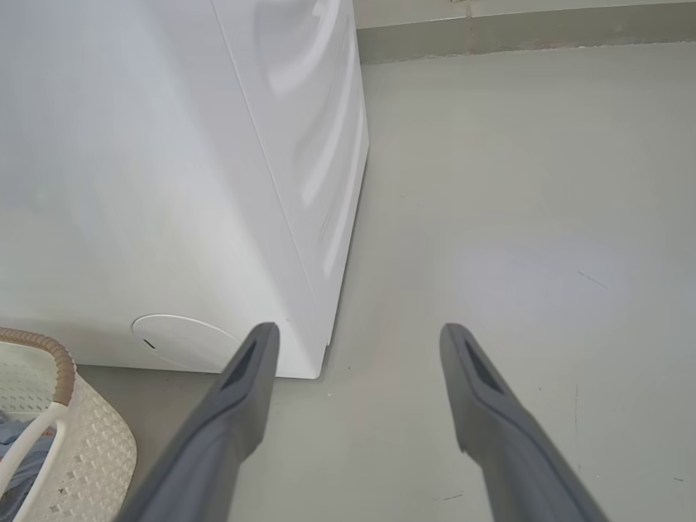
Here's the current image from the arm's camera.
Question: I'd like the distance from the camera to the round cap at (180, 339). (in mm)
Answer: approx. 352 mm

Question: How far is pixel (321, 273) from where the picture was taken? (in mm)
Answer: approx. 378 mm

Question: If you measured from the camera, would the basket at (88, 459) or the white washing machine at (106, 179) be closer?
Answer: the white washing machine

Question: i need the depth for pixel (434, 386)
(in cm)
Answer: approx. 37.1 cm

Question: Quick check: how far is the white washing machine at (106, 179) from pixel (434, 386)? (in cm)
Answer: approx. 30.6 cm

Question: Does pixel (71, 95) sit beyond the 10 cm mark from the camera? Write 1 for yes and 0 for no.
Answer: 1

